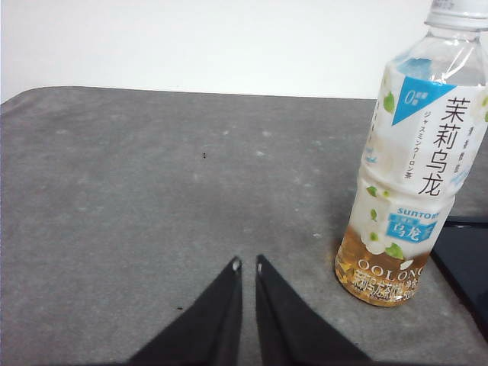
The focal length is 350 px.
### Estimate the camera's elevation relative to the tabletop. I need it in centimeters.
The camera is at 21.7 centimetres.

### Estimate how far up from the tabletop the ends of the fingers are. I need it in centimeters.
The tips are 12.8 centimetres up.

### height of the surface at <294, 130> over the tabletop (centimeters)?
It's 0.0 centimetres up.

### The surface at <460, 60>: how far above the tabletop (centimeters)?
It's 18.4 centimetres up.

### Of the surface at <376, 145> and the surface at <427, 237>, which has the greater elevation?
It's the surface at <376, 145>.

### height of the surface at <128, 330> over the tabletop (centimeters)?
Its height is 0.0 centimetres.

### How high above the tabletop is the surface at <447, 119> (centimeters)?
Its height is 15.6 centimetres.

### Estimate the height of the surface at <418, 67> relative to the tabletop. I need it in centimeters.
Its height is 17.8 centimetres.

